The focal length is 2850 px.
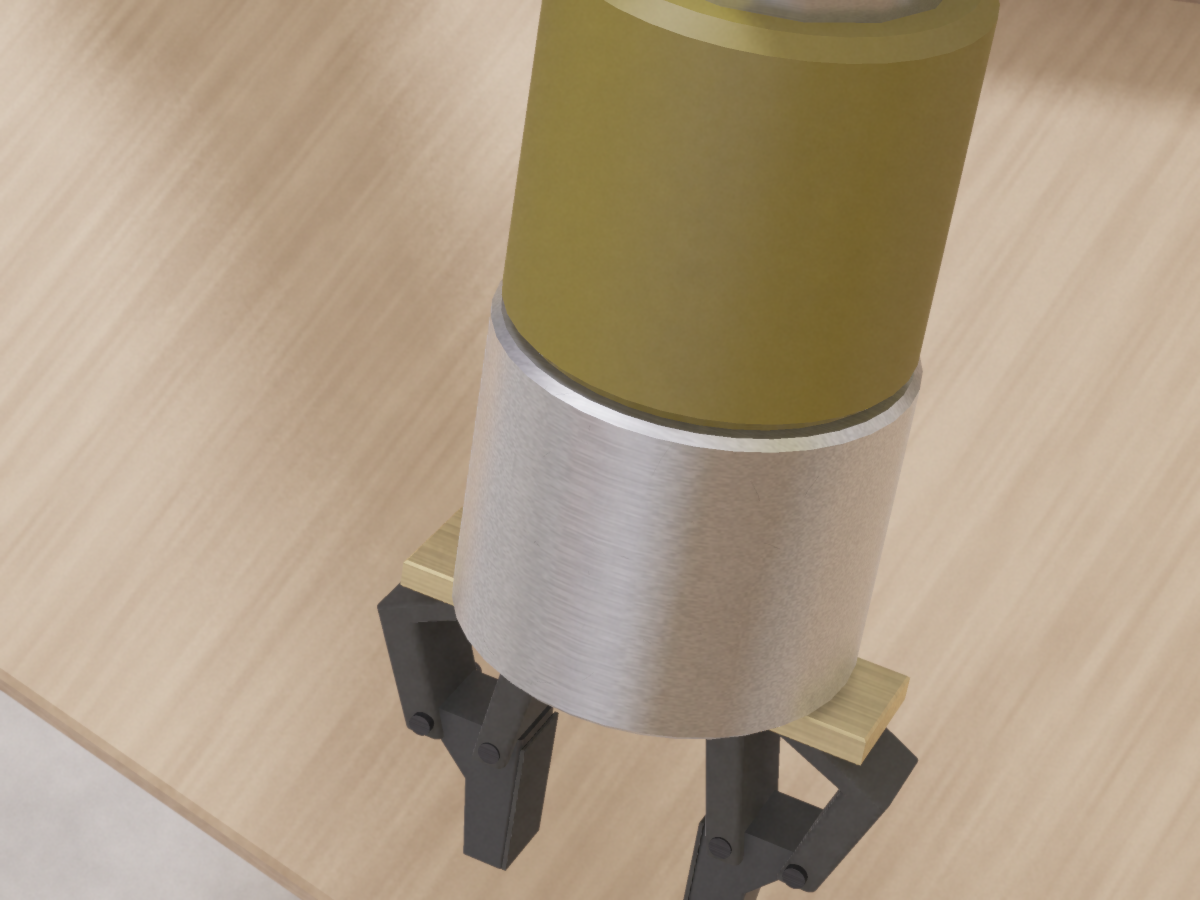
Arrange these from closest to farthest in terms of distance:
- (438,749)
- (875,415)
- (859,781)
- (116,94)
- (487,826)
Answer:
(875,415) → (859,781) → (487,826) → (438,749) → (116,94)

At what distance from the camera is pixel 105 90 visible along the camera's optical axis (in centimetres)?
75.4

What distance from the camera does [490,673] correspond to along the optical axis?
2.306 feet

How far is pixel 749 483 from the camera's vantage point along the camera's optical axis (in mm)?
469

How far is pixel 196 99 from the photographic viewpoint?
75.3 cm

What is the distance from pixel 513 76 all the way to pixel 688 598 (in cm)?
30.5

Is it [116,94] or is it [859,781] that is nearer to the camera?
[859,781]

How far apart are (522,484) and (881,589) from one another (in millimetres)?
242

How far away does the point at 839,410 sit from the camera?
0.47 m

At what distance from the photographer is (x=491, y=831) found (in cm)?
55.8

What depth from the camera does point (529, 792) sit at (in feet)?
1.83

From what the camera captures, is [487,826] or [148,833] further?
[148,833]

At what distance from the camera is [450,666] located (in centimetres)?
55.4

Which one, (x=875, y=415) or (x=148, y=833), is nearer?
(x=875, y=415)

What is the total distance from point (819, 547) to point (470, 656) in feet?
0.34

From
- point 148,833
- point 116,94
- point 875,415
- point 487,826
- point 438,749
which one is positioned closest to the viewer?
point 875,415

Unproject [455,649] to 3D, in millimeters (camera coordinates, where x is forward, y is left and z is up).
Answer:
(555, 28, -39)

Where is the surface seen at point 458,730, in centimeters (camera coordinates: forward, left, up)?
(55.1, 2.7, -5.4)

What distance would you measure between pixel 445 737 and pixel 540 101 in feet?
0.48

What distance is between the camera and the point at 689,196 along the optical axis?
1.456ft

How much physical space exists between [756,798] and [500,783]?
5.2 cm

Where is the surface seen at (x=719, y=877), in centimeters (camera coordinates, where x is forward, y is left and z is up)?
(53.9, -2.3, -8.1)

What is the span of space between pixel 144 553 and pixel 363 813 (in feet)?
0.28
